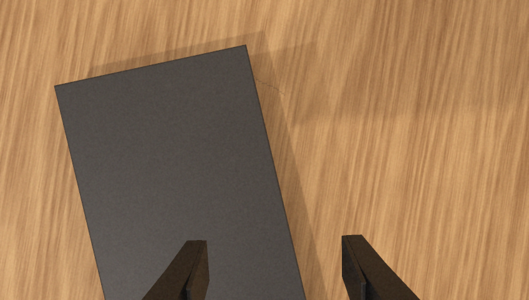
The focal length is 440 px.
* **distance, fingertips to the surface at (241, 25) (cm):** 14.0
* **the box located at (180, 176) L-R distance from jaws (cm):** left by 3.9
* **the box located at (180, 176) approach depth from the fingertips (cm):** 7.6
